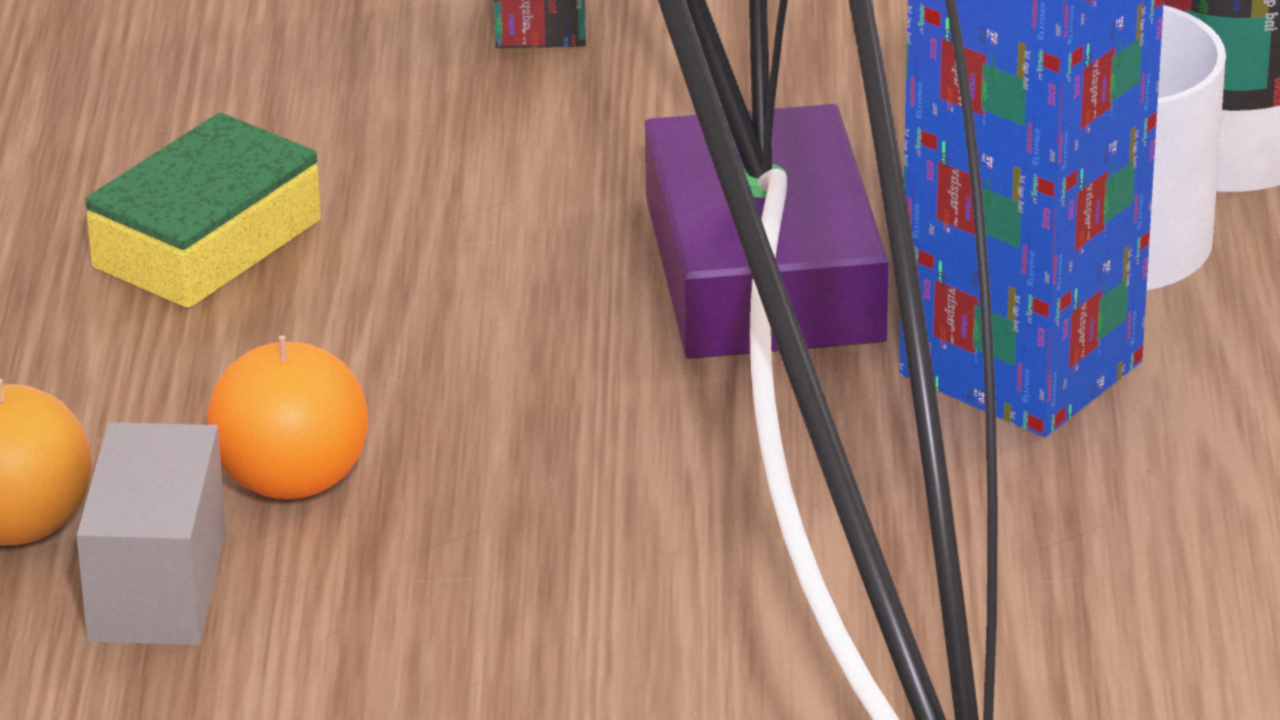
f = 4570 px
<question>What is the maximum extent of the sponge at (203,209), in m?</question>
<answer>0.10m</answer>
